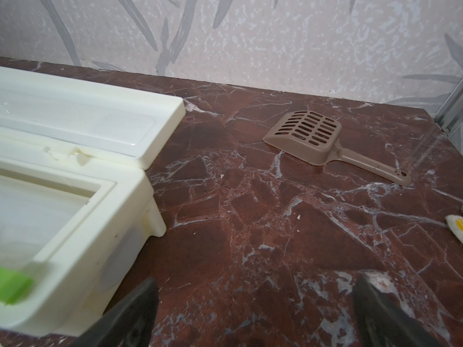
Which way is the cream dispenser box at [72, 210] from the gripper, left or right? Answer: Left, I think.
Determine if the end effector, advanced 5 cm along its pointing direction, would still be short of the cream dispenser box at [72, 210]. Answer: nope
left or right for the brown scoop at [310, 138] Answer: Right!
What is the depth gap between the gripper fingertips and the brown scoop at [310, 138], along the approach direction only? Answer: 20 cm along the approach axis.
In the gripper's frame of reference, is the brown scoop at [310, 138] up or down from the jaws' axis, and how much? Answer: It's 1 cm up.
